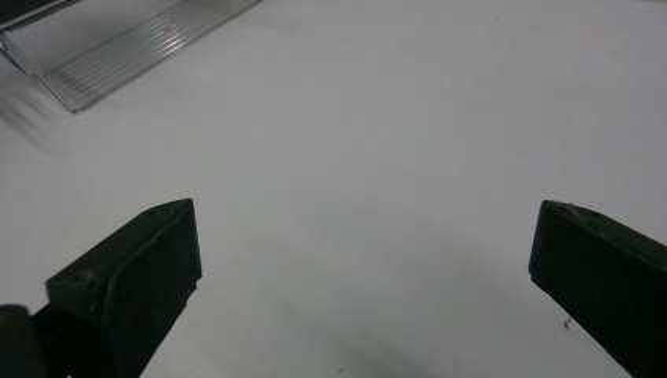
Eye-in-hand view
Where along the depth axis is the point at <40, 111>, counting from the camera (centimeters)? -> 28.8 centimeters
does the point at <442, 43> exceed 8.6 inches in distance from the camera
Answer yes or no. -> yes
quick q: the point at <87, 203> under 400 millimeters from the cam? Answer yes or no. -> yes
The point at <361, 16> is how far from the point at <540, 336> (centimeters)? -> 29.8 centimeters
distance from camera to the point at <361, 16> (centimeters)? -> 32.5 centimeters
